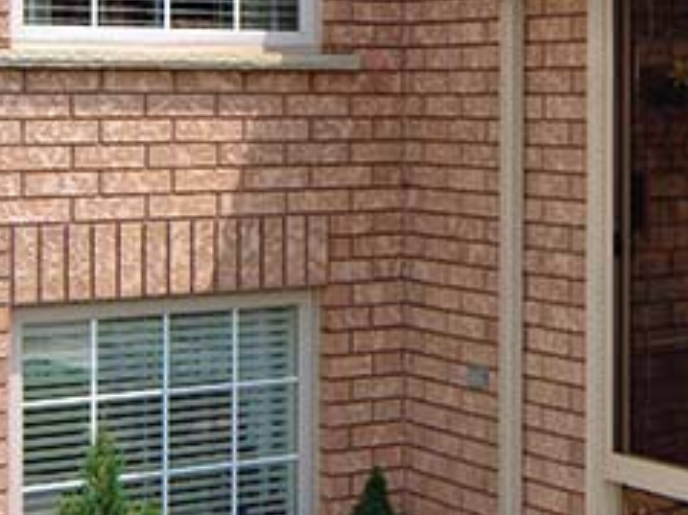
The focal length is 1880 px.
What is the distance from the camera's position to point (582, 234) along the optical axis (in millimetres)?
7367

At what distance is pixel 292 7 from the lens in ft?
27.7

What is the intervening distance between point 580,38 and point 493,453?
1.82 metres

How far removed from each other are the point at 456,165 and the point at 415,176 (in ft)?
1.22

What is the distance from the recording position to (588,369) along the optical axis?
289 inches

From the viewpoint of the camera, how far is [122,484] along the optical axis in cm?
815

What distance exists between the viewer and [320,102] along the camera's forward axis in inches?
330

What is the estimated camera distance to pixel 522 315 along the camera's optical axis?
7.74 m

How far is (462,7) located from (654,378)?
1968 mm

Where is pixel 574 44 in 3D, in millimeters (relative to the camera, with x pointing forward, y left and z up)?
(7381, -903, 843)

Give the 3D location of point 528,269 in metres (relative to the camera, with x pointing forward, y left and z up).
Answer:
(7.69, -0.75, -0.05)

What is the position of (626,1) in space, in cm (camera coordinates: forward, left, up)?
(714, -107, 98)

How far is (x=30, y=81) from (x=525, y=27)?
1995 mm

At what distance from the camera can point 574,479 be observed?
24.5ft

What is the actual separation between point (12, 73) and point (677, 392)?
295 cm

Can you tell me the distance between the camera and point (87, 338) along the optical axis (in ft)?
26.7

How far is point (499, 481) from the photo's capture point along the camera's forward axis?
7894mm

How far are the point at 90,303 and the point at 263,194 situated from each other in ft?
2.85
